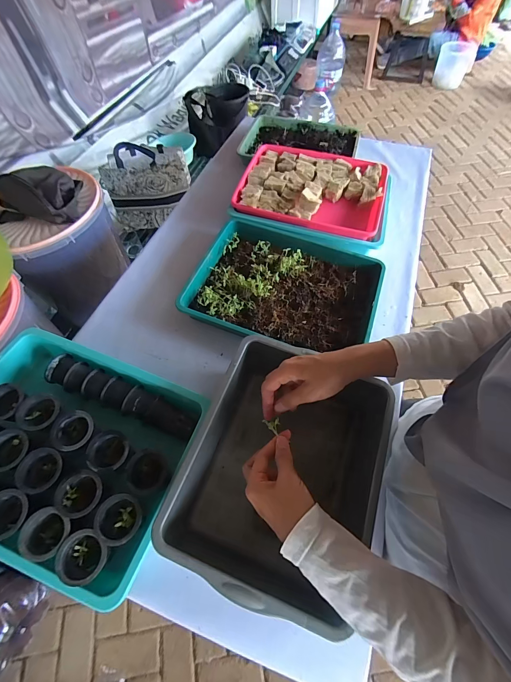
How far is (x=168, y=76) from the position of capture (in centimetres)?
170.0

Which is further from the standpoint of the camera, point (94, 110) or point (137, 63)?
point (137, 63)

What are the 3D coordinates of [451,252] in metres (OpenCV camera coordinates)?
(1.120, -0.503, 1.720)

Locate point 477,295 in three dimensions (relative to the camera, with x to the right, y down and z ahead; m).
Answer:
(1.147, -0.237, 1.551)

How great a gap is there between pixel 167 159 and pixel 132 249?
0.38 m

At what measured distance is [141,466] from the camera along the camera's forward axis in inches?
15.89

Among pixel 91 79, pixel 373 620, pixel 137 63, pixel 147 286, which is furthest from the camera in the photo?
pixel 137 63

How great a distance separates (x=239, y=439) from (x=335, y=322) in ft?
0.91

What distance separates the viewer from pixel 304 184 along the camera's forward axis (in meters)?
0.67

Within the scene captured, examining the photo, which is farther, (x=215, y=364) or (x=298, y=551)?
(x=215, y=364)

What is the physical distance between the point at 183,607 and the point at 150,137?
1.93m

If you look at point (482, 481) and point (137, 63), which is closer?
point (482, 481)

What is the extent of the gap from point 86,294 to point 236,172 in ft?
1.95

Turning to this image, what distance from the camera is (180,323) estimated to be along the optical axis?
1.898ft

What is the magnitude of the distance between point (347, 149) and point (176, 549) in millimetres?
979

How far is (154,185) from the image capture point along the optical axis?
1.10m

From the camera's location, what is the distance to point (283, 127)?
0.90 m

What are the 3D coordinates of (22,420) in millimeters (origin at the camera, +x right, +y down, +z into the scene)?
(-316, 108, 408)

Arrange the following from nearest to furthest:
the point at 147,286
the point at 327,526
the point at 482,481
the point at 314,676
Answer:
the point at 482,481 < the point at 327,526 < the point at 314,676 < the point at 147,286

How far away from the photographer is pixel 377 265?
598 millimetres

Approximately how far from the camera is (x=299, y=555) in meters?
0.29

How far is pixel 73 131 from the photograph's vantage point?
1.27 m

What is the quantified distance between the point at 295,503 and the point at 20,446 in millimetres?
367
